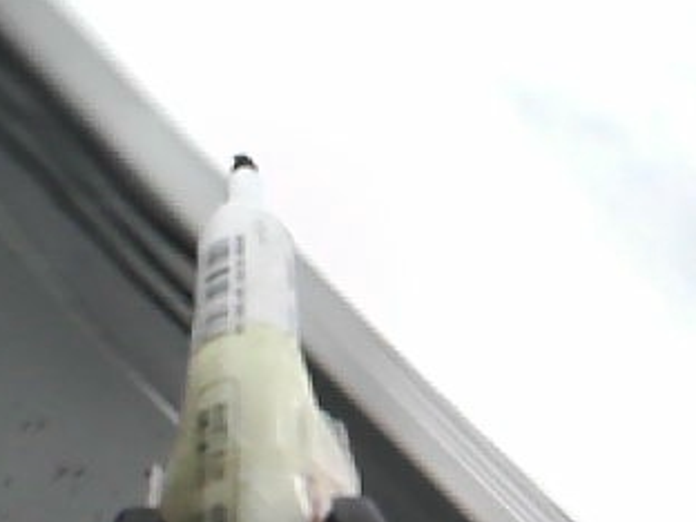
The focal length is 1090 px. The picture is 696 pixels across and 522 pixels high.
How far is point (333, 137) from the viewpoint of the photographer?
0.304 metres

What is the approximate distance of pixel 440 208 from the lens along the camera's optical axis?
29.2cm

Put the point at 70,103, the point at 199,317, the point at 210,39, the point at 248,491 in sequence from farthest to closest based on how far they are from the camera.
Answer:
the point at 70,103
the point at 210,39
the point at 199,317
the point at 248,491

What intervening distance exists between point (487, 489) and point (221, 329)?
6.83 inches

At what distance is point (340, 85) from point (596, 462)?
0.391ft

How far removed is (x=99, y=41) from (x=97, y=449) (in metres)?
0.862

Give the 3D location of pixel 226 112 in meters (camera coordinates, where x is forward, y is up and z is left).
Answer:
(0.320, 0.044, 0.036)

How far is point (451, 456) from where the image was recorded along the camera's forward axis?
0.301m

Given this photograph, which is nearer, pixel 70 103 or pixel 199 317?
pixel 199 317

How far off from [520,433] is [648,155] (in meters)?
0.079

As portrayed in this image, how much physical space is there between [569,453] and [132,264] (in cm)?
30.9

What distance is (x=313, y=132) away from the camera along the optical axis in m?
0.307

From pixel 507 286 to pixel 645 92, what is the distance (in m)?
0.058

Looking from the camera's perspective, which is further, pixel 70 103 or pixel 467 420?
pixel 70 103

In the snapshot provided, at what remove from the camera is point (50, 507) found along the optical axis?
1103mm

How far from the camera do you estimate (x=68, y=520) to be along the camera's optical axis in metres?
1.099

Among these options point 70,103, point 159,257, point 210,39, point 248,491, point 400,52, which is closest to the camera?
point 248,491

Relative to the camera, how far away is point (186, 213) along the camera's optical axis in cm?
32.9

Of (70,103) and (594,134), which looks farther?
(70,103)

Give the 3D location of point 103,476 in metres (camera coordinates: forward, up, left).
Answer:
(1.123, -0.226, 0.256)

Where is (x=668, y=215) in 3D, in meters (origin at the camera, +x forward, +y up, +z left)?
(0.265, 0.010, -0.074)

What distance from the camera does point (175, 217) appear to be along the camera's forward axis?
33.2 centimetres

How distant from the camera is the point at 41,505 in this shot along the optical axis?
1103 millimetres
